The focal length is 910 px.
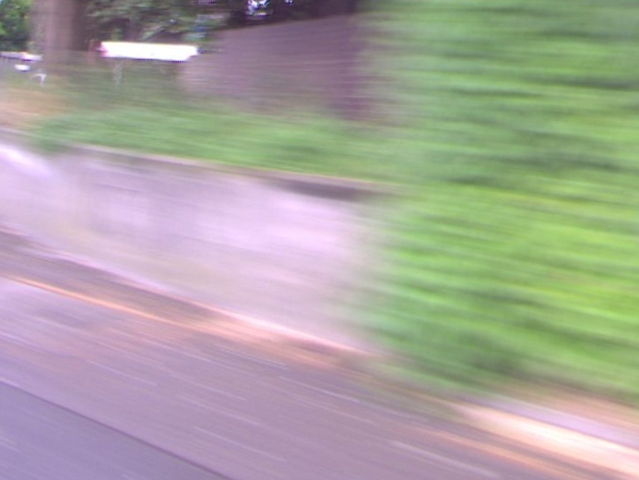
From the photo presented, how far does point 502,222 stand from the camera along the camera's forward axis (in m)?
4.56

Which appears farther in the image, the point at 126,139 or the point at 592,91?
the point at 126,139

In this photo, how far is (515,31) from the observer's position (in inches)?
176

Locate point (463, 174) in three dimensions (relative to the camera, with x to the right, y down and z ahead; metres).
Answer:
(0.74, -0.32, 4.59)

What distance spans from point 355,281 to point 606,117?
1.80 m

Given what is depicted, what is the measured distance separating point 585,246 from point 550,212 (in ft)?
0.82

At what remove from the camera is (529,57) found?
453 centimetres

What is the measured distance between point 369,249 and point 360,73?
6.05m

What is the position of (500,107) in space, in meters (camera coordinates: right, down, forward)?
(0.92, -0.64, 4.52)

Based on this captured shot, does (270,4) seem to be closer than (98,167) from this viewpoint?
No

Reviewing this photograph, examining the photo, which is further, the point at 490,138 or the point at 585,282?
the point at 490,138

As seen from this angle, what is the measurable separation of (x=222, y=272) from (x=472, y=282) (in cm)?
223

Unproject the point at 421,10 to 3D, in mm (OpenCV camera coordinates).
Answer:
(534, -1155, 4675)

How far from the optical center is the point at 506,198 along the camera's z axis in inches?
179

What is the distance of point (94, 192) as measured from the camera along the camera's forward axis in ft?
24.0

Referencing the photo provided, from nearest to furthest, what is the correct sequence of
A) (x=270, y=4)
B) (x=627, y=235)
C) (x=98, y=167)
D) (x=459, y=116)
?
(x=627, y=235) < (x=459, y=116) < (x=98, y=167) < (x=270, y=4)

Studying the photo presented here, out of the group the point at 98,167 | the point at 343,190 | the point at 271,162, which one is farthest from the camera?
the point at 98,167

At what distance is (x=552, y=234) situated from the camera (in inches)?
175

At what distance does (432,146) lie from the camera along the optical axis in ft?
15.1

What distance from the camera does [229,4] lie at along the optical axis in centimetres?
2033

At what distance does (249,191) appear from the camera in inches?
236

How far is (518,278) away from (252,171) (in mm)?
2181

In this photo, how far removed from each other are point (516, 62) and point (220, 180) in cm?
239
